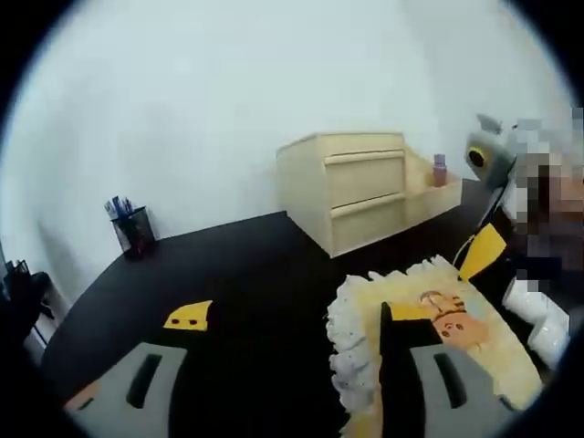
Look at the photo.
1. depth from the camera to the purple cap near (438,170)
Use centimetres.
31.4 cm
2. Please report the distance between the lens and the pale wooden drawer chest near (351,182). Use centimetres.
21.4 cm
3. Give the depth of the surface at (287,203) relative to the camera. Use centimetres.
39.9 cm
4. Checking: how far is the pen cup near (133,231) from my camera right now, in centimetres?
31.0 cm
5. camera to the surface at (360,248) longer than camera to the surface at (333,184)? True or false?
true
